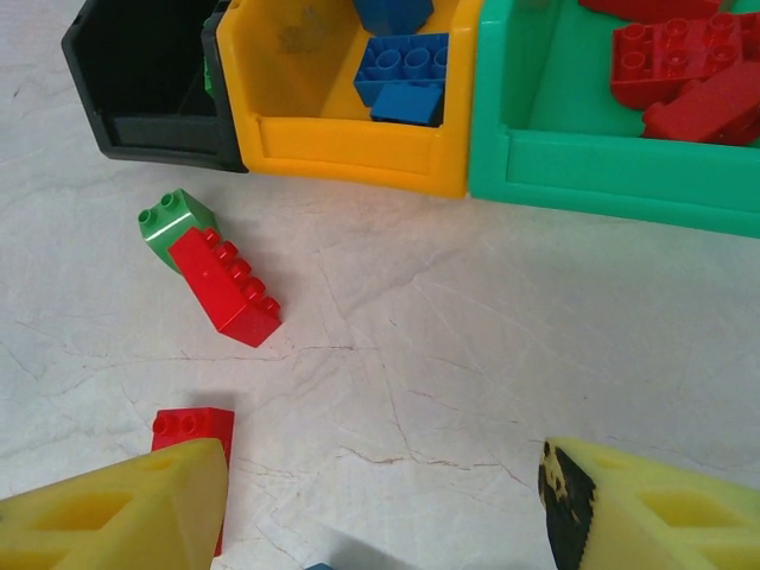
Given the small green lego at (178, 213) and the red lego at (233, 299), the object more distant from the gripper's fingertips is the small green lego.
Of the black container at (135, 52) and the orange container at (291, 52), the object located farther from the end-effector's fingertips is the black container.
